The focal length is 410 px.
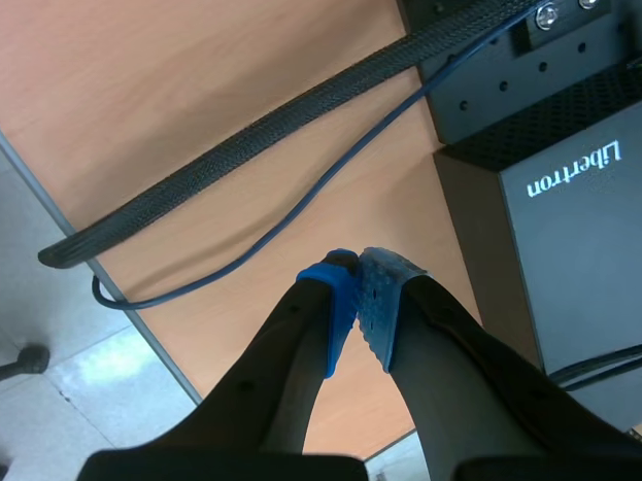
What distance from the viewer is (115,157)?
0.240 meters

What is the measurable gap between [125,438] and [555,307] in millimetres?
1237

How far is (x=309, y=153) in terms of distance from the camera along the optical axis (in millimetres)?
263

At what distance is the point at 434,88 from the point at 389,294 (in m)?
0.198

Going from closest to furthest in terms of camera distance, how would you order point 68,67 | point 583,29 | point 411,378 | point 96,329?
point 411,378, point 68,67, point 583,29, point 96,329

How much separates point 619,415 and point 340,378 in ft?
0.708

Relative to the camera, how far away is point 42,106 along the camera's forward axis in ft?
0.736

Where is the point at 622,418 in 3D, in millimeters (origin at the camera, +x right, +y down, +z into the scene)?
(233, 138, 306)

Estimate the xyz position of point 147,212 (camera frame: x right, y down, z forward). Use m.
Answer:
(-0.097, -0.015, 0.226)

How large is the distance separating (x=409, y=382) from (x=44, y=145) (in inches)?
9.41

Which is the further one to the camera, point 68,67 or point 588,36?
point 588,36

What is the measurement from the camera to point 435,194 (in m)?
0.293

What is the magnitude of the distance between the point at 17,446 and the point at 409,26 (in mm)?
1377

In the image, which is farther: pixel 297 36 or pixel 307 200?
pixel 307 200

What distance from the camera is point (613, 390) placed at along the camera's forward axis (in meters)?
0.293

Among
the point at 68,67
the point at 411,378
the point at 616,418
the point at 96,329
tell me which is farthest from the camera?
the point at 96,329

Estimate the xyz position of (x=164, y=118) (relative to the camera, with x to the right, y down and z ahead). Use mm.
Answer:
(-92, -71, 239)

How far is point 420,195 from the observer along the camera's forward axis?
291mm

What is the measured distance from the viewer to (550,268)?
0.785 feet

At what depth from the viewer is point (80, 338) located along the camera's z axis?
1.010m

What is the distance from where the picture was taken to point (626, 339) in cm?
27.3

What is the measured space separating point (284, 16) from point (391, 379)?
0.917 ft

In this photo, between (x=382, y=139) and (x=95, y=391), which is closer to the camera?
(x=382, y=139)
